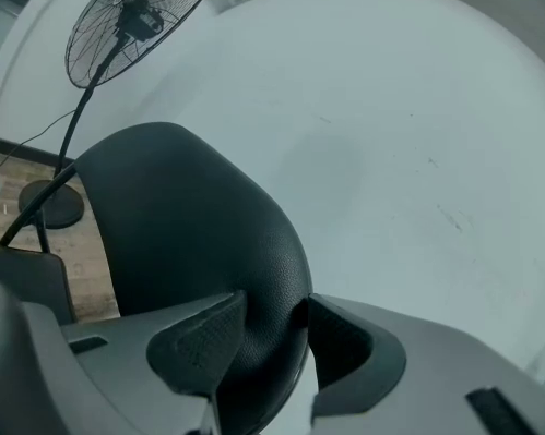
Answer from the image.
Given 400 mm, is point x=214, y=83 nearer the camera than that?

No.

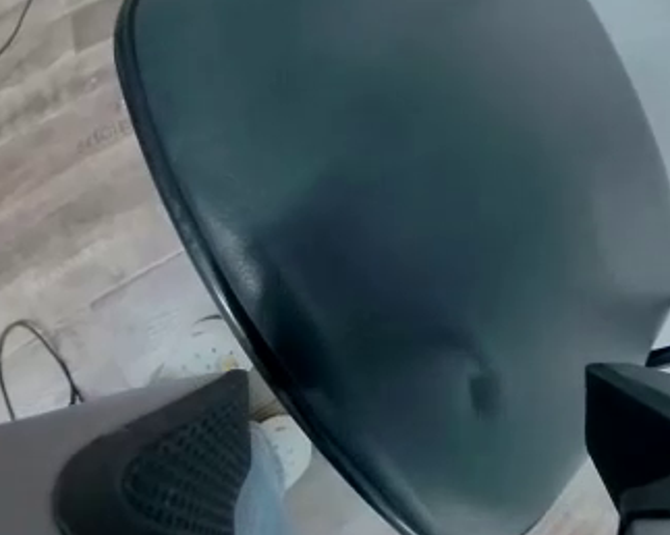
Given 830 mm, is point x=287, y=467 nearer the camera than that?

Yes.

